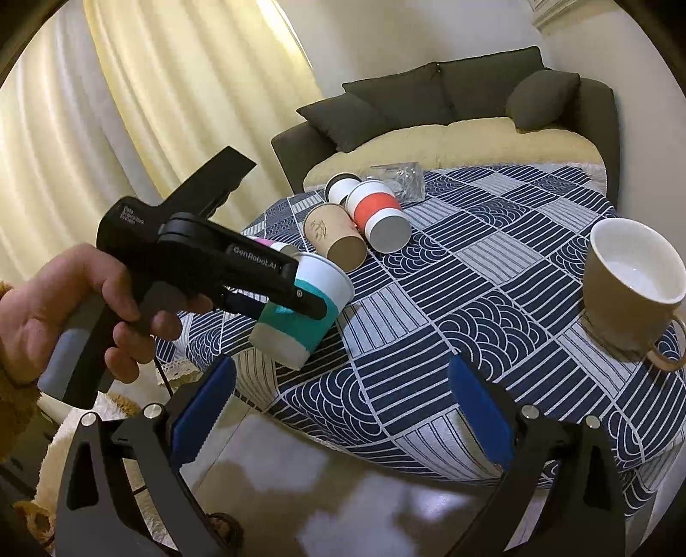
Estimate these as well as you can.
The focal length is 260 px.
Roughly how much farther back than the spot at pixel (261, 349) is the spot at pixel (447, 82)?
27.1 in
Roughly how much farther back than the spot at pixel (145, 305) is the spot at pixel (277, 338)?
3.0 in
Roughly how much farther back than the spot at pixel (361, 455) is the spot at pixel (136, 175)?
17.4 in
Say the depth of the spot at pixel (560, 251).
8.2 in
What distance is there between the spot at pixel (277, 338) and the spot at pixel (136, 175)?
35.0 in
